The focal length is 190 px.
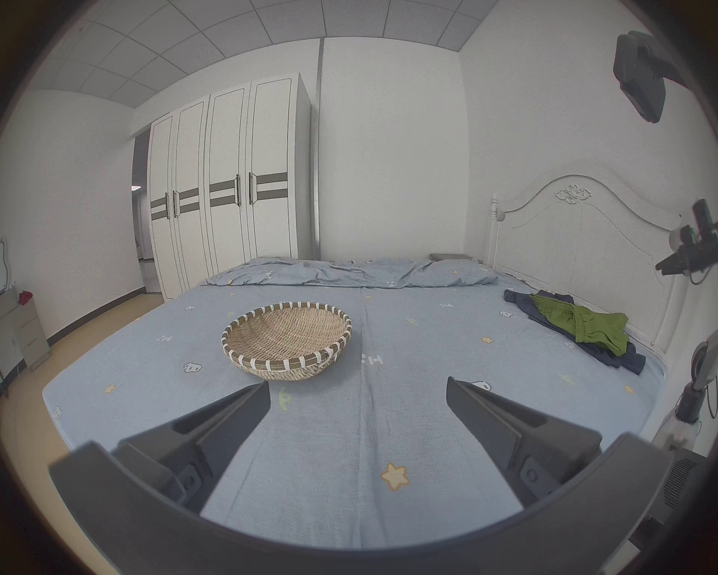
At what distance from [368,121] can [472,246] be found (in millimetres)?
1606

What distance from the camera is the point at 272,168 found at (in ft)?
3.903

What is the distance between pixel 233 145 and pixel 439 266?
1.692 meters

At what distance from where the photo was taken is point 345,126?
154.5 centimetres

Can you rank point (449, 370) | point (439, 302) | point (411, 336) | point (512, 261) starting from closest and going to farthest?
point (449, 370)
point (411, 336)
point (439, 302)
point (512, 261)

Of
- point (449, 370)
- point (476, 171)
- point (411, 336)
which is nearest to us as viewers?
point (449, 370)

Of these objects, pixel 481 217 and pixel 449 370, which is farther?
pixel 481 217

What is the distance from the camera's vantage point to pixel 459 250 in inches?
76.42

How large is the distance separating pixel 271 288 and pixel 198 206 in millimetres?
1165

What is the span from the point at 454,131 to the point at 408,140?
0.531 m

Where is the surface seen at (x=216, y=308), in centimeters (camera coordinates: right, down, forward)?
(-54.4, 7.9, 64.3)

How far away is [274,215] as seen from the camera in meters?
1.300

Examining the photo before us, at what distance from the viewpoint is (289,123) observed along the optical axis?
1085 mm

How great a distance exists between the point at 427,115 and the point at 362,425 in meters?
2.416

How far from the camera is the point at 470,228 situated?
1.765 m

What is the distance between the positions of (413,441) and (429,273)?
0.825 metres

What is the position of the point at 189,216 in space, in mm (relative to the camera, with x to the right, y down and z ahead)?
(-1412, -599, 1243)

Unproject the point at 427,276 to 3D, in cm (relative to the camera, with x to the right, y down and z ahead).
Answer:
(34.4, -5.8, 93.5)

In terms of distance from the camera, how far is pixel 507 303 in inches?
27.75

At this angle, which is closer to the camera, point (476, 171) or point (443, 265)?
point (443, 265)

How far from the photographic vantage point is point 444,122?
151.3 centimetres

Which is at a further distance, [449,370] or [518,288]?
[518,288]

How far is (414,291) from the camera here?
847 mm
